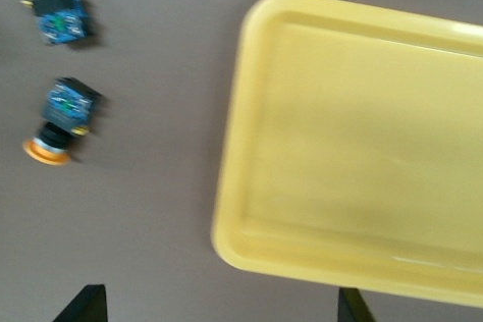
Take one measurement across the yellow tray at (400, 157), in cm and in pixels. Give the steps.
Real size ≈ 26.7 cm
Edges: (382, 290), (424, 16)
Apparent size = √((424 − 382)² + (290 − 16)²) = 277 px
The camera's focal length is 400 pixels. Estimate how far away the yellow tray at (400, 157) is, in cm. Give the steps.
Depth = focal length × real size / apparent size = 400 × 26.7 / 277 = 38.6 cm
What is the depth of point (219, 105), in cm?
37.5
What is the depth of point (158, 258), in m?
0.43
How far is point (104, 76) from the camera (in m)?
0.37
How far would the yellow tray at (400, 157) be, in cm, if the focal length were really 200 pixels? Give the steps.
Depth = focal length × real size / apparent size = 200 × 26.7 / 277 = 19.3 cm
